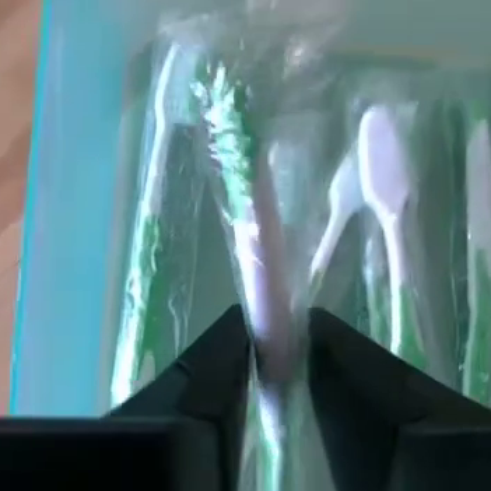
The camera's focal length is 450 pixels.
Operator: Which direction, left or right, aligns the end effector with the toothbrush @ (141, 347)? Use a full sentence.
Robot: To line up with the toothbrush @ (141, 347), the gripper must shift left.
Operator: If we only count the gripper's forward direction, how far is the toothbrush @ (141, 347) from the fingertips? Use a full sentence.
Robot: Ignoring sideways offset, the toothbrush @ (141, 347) is ahead of the fingertips along the gripper's pointing direction by 3.9 cm.
